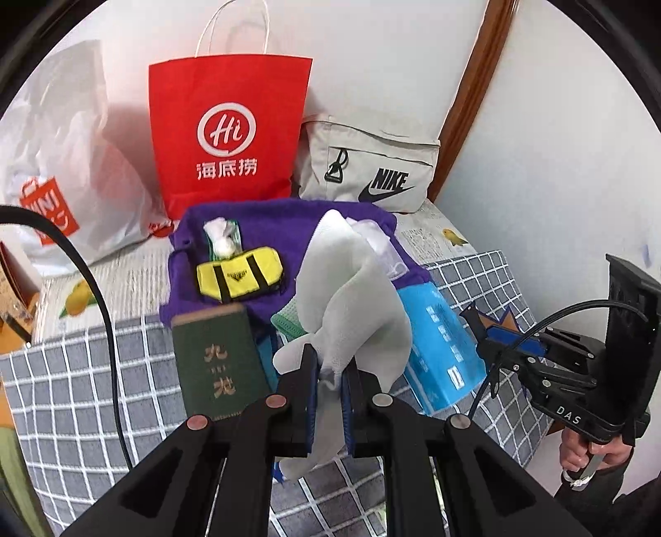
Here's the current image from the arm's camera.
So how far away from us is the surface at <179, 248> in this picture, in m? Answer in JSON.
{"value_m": 0.286}

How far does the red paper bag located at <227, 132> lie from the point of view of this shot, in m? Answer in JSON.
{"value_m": 0.293}

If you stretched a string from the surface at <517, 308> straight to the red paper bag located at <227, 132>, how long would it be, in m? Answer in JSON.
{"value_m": 0.627}

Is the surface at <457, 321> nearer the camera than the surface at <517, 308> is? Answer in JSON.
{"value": true}

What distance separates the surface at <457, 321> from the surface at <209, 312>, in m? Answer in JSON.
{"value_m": 0.291}

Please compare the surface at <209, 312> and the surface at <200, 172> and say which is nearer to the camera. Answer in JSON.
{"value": "surface at <209, 312>"}

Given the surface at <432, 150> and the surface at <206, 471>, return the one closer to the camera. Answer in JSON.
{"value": "surface at <206, 471>"}

